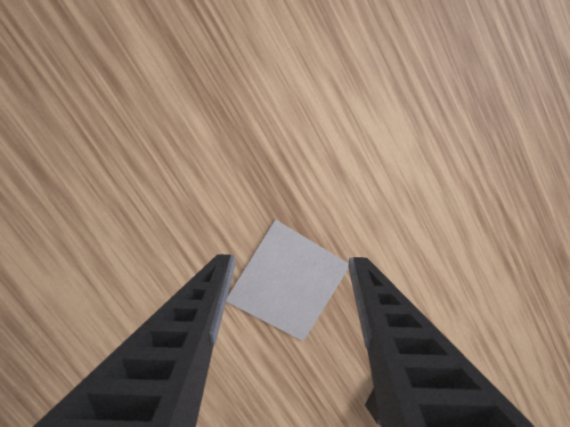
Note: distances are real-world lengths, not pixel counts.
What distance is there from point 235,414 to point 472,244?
219 millimetres

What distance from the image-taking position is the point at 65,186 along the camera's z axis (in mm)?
213

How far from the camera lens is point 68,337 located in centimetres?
22.5

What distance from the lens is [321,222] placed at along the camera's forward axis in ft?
0.82

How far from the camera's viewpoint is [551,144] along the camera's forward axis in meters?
0.28

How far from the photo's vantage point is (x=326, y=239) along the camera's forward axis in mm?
251

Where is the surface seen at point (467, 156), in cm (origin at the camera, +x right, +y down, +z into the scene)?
(13.6, -4.3, 26.5)

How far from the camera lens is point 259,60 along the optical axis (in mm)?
226

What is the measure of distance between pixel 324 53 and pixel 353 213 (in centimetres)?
11.0

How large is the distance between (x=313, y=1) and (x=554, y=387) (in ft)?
1.22

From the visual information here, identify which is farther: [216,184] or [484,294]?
[484,294]

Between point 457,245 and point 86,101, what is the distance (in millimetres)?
273

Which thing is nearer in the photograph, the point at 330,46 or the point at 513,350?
the point at 330,46

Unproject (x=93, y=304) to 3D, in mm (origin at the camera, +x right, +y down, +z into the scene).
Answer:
(-122, 58, 225)

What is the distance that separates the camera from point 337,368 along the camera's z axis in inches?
10.49

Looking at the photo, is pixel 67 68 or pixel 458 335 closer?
pixel 67 68

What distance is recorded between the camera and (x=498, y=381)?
299 mm
